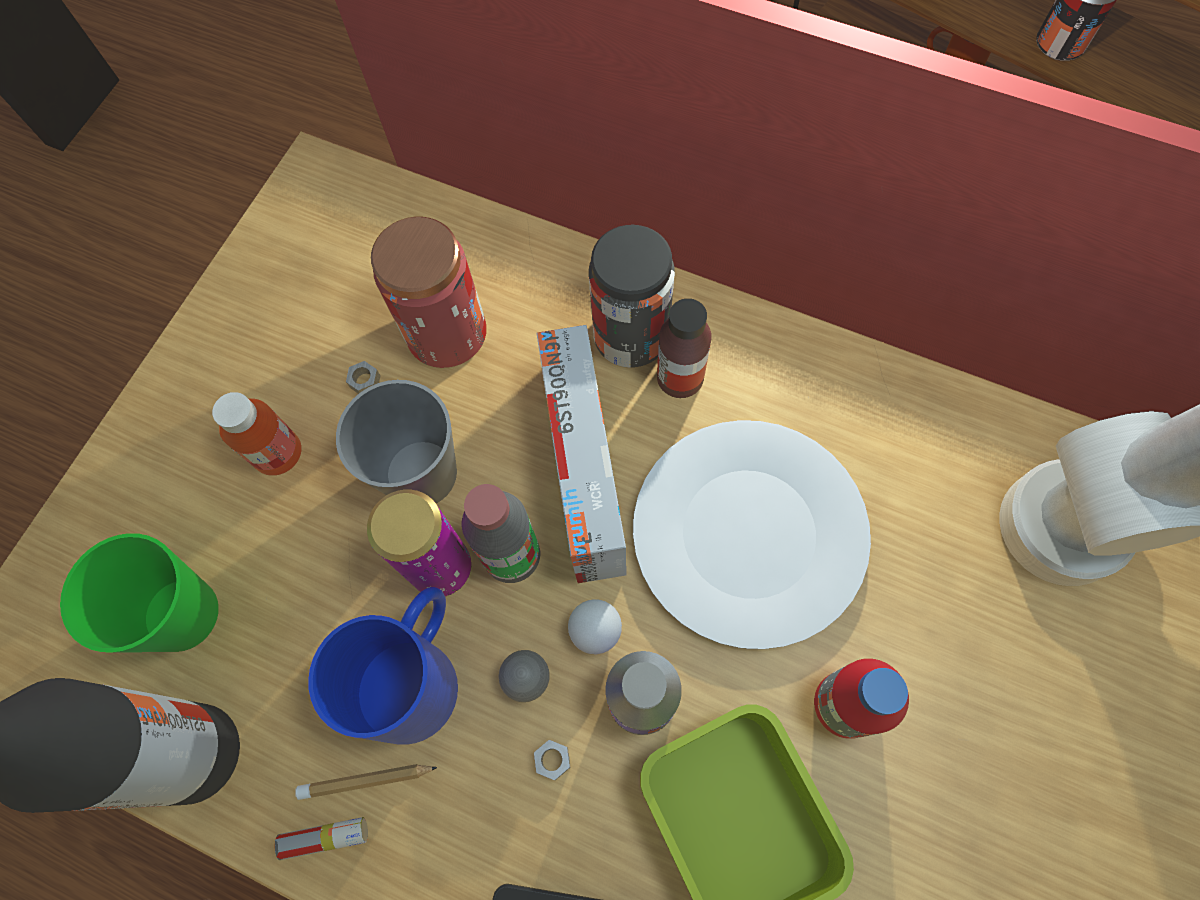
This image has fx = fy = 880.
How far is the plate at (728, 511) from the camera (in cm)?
72.1
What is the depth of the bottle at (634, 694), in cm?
62.2
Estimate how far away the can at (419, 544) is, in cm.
60.7
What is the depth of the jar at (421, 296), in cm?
71.2
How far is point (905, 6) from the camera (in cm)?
137.1
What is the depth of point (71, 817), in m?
1.530
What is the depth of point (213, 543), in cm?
75.6
